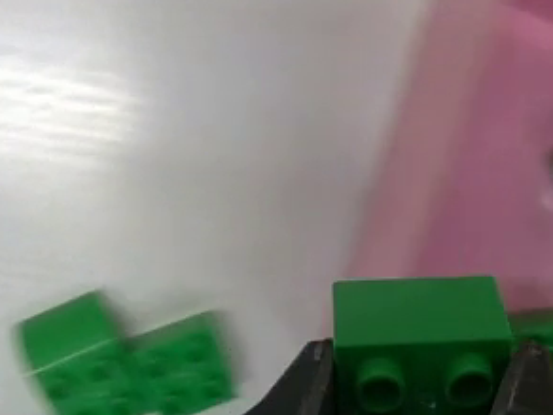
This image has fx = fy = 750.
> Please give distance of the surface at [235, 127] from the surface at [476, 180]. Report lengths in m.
The distance is about 0.098 m.
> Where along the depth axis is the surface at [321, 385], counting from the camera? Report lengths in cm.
Around 12.0 cm.
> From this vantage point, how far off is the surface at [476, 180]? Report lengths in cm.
30.0 cm, roughly.
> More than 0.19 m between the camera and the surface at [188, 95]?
yes
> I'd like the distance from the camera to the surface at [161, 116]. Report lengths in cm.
28.3 cm or so.
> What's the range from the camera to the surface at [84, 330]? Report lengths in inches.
10.9 in, roughly.
